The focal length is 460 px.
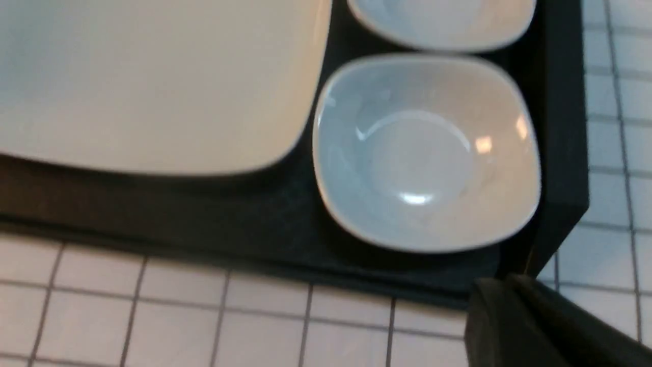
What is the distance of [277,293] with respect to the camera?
0.254m

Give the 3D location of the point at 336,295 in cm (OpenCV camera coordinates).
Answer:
(0.1, 5.7, 25.5)

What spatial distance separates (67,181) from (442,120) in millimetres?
222

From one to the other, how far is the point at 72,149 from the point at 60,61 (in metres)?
0.058

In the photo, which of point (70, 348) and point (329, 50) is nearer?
point (70, 348)

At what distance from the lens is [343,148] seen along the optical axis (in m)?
0.272

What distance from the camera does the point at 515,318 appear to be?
89mm

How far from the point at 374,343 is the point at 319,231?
6.8 centimetres

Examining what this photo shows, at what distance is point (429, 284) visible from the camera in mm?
256

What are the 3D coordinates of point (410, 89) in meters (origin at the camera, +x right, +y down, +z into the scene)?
(0.047, -0.064, 0.289)

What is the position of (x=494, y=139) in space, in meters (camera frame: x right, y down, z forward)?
(0.096, -0.032, 0.279)

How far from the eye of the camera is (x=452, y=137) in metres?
0.283

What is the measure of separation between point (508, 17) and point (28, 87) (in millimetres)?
293

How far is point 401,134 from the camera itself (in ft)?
0.925

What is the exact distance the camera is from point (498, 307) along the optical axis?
0.306ft

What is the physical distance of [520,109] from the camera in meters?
0.270

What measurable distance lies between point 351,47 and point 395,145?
0.235 ft

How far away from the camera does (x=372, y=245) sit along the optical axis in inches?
10.25

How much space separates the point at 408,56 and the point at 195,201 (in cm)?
15.2
